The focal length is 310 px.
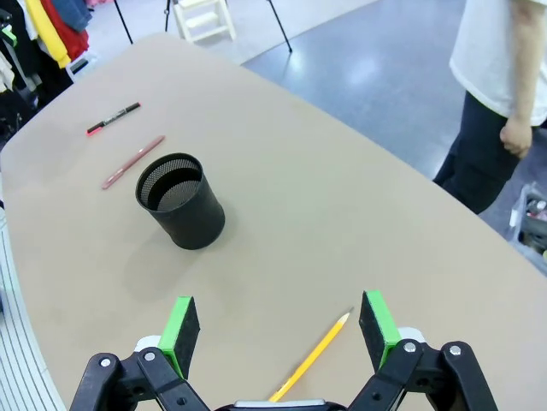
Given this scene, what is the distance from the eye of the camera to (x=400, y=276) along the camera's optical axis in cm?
34.6

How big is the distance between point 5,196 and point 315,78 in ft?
6.573

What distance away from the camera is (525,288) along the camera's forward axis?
30.6 cm

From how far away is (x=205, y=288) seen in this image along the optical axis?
1.217 ft

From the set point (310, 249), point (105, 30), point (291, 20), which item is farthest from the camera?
point (105, 30)

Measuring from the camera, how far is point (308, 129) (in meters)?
0.483

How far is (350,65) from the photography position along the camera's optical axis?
2093 mm

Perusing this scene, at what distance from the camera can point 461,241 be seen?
355 millimetres

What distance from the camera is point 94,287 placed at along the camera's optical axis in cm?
38.8

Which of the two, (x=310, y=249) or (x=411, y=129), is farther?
(x=411, y=129)

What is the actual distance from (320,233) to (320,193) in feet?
0.196

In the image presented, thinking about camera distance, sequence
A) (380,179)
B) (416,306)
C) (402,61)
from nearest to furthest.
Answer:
(416,306)
(380,179)
(402,61)

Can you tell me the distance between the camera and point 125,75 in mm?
669

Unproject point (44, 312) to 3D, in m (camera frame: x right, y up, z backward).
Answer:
(-0.359, -0.153, -0.375)

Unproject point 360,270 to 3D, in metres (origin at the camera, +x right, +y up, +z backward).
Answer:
(0.104, -0.067, -0.359)

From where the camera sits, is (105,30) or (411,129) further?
(105,30)

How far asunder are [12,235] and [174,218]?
43.2cm

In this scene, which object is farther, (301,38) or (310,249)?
(301,38)

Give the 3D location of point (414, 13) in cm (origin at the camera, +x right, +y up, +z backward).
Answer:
(147.6, 210.4, -254.6)

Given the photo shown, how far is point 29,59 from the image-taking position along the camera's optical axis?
118.2 cm

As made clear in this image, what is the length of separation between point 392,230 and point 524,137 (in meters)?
0.527

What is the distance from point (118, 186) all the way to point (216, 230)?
215 millimetres

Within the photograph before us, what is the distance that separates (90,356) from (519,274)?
586 mm
